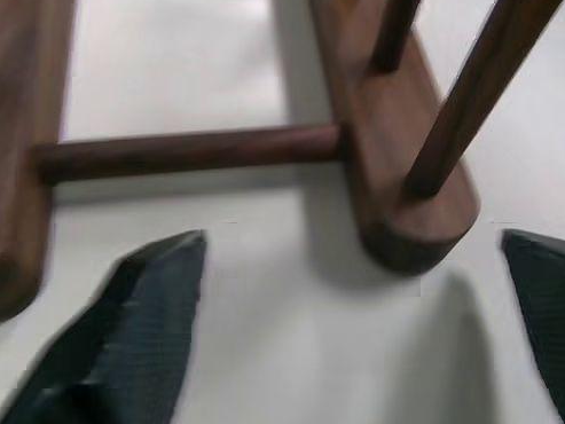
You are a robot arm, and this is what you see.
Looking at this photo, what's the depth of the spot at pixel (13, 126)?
Its depth is about 106 millimeters.
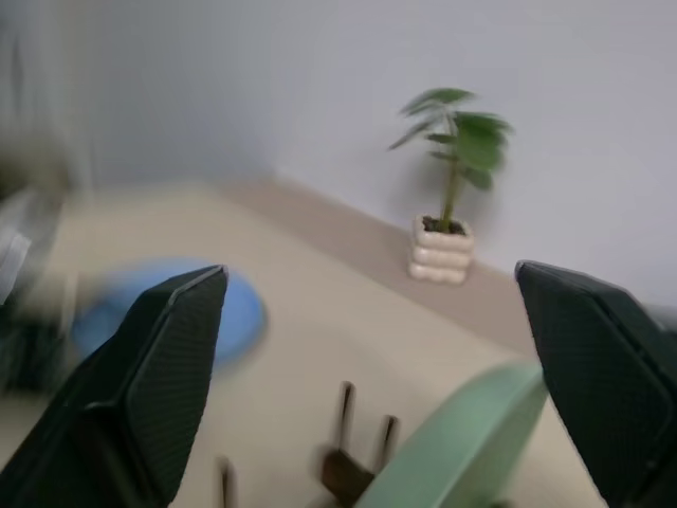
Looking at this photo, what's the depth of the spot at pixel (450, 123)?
Its depth is about 580 millimeters.
